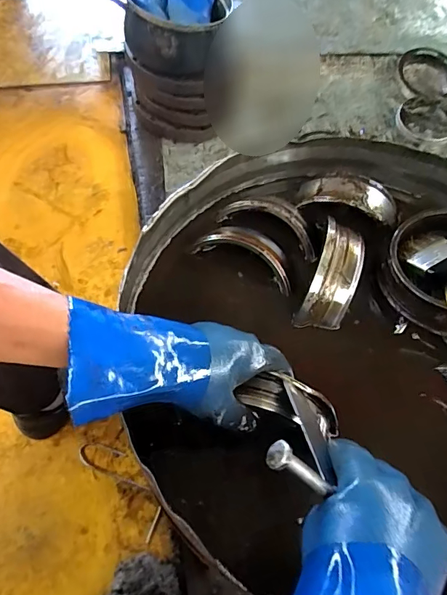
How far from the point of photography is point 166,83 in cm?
102.0

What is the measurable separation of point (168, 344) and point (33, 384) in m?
0.342

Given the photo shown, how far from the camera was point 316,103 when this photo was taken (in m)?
1.252

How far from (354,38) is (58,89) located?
896mm

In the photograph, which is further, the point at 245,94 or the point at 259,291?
the point at 245,94

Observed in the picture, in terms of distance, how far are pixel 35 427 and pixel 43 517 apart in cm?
15.2

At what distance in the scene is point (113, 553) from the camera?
0.717m

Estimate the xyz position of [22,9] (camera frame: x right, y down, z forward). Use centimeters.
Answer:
(-59.2, -84.9, 133.2)

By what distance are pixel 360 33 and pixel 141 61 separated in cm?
78.1

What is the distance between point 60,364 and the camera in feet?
1.191

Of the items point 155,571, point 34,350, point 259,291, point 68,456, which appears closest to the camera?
point 34,350

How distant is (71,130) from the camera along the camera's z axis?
3.804ft

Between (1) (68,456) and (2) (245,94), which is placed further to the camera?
(2) (245,94)

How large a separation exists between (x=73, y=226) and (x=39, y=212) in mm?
89

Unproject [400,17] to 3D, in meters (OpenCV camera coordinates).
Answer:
(0.566, -0.892, 1.436)

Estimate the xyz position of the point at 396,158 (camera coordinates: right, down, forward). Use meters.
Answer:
(0.238, -0.191, 0.614)

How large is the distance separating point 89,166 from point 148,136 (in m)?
0.168

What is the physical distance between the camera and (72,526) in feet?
2.405

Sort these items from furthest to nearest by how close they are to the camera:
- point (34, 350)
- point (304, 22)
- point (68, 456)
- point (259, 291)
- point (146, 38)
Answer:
point (304, 22) > point (146, 38) > point (68, 456) > point (259, 291) > point (34, 350)

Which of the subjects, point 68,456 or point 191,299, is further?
point 68,456

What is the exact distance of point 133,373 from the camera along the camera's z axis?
346mm

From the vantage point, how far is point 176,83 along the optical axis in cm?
101.4

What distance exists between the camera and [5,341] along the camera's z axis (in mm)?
336
